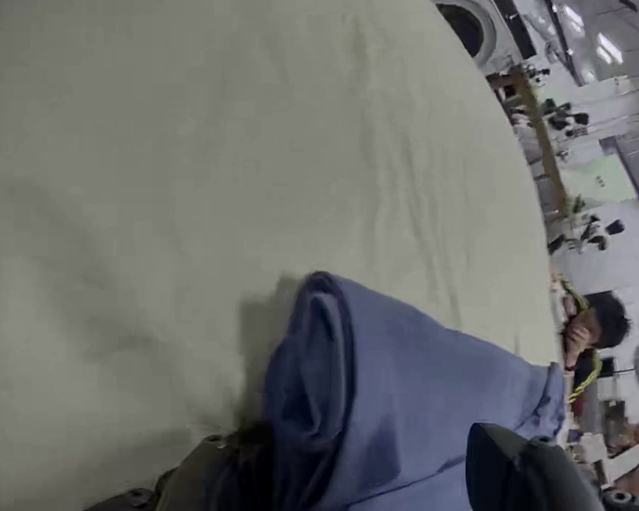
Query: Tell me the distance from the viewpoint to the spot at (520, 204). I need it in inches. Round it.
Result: 26 in
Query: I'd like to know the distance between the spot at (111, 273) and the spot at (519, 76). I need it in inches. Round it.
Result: 73 in
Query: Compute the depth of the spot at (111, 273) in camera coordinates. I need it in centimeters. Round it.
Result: 7 cm
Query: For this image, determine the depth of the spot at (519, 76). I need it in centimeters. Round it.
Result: 122 cm
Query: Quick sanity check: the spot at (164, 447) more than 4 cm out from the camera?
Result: yes
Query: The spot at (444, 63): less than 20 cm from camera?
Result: no
